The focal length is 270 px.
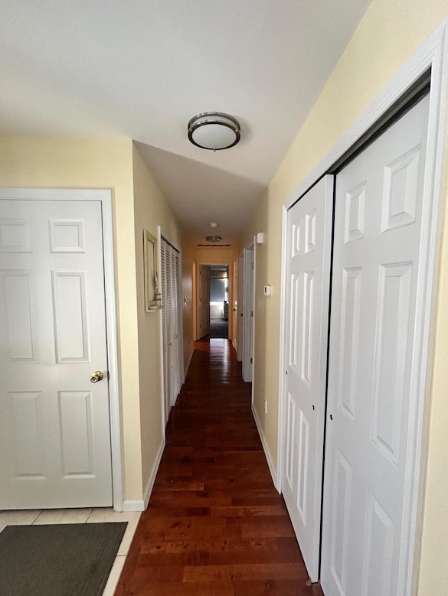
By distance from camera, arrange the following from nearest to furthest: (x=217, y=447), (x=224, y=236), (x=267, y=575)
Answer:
(x=267, y=575) → (x=217, y=447) → (x=224, y=236)

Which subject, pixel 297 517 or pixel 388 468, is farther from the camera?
pixel 297 517

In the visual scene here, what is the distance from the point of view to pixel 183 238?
4474 millimetres

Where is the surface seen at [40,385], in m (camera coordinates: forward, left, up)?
(1.67, 1.17, -0.56)

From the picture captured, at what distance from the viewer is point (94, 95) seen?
1241mm

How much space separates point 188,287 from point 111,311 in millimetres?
3370

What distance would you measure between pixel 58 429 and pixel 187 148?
1968mm

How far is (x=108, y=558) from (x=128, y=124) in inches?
92.5

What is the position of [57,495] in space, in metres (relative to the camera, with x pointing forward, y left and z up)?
(1.70, 1.09, -1.30)

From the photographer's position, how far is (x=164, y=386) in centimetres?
253

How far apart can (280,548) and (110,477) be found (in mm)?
1124

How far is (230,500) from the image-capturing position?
1.78 m

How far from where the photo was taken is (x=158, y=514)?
1.68 metres

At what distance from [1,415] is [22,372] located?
32 cm

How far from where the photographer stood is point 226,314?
10.8 metres

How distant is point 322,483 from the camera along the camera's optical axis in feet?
4.06

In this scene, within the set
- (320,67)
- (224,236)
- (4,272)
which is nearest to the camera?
(320,67)

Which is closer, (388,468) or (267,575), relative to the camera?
(388,468)

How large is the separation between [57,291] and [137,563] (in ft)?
5.23

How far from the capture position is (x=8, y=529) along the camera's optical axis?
157 centimetres

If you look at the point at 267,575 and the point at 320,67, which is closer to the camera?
the point at 320,67

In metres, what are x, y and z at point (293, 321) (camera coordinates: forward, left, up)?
(1.64, -0.43, -0.15)

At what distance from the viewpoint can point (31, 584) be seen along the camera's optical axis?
4.13ft
